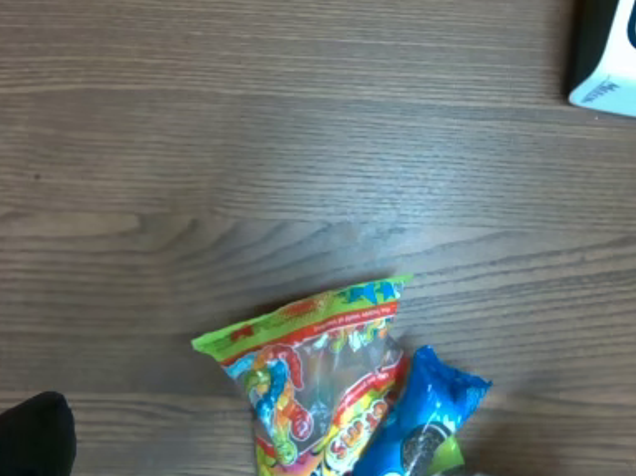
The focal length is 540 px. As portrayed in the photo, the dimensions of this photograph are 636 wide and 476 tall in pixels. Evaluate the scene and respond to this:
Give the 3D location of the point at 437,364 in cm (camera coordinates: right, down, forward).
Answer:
(8.0, 8.4, 35.5)

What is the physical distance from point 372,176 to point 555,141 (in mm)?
143

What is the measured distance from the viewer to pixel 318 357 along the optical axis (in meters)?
0.332

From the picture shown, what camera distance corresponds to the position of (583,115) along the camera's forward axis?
39.9cm

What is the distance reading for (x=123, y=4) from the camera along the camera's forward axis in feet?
1.267

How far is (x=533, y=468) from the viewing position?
1.286ft

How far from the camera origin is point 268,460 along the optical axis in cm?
35.3

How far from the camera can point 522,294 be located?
39.4 cm

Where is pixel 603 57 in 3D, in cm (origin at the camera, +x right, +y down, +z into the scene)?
(18.7, -11.9, 34.0)

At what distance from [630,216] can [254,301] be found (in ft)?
0.956

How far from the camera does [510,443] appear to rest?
392 mm

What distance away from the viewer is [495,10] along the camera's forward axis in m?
0.398

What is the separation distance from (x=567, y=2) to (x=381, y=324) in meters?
0.287

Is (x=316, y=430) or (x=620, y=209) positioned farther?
(x=620, y=209)

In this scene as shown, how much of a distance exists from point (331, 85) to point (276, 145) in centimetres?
5.9

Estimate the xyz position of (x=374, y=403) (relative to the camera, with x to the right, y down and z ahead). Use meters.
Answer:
(0.037, 0.107, 0.347)

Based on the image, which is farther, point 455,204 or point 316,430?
point 455,204

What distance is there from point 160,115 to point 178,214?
0.071 m

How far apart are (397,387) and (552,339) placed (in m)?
0.132

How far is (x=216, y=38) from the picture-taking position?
38.9cm
